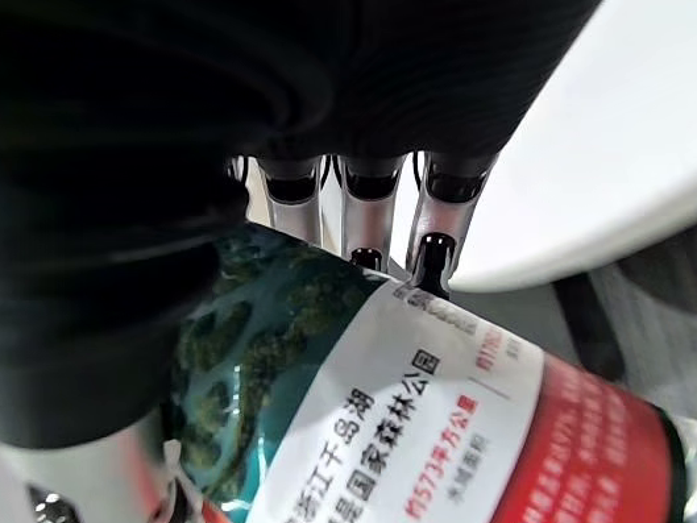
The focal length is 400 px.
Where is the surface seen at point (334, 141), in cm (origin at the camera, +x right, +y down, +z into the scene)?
(-0.3, -2.1, 7.3)

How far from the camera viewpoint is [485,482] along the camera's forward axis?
0.062 metres

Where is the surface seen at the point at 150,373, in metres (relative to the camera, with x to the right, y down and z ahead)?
(-0.030, 0.017, 0.059)

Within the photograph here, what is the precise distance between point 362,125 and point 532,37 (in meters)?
0.027

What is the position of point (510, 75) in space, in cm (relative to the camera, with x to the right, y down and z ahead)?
(2.5, -2.9, 6.5)

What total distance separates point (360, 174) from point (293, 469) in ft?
0.276

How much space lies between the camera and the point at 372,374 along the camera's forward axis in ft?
0.240

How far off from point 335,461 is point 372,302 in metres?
0.032

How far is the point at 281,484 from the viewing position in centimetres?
6.5

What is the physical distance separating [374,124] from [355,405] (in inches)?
1.94

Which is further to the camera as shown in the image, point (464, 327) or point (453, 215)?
point (453, 215)

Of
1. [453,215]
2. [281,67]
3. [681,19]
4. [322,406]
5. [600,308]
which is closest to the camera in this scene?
[281,67]

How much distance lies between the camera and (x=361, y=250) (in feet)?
0.469

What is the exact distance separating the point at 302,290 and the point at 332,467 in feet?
0.118

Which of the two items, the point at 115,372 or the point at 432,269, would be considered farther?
the point at 432,269

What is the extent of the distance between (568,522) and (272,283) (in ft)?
0.224

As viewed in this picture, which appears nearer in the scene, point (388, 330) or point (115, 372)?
point (115, 372)

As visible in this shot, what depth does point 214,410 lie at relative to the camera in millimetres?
74

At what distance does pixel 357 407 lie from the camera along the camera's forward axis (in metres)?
0.070

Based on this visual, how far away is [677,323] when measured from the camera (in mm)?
618

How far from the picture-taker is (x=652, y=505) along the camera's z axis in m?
0.062

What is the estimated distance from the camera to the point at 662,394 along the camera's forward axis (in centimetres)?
59.9

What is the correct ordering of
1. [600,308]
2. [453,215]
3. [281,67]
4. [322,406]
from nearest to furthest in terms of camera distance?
[281,67] → [322,406] → [453,215] → [600,308]
